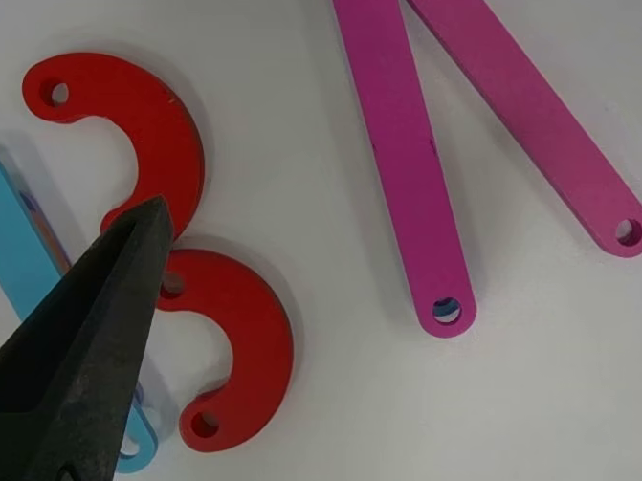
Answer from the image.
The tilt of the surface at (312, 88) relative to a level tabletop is 0 deg.
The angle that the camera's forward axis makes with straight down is 9 deg.
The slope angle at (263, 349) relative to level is 1 deg.
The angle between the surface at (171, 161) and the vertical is 89 deg.
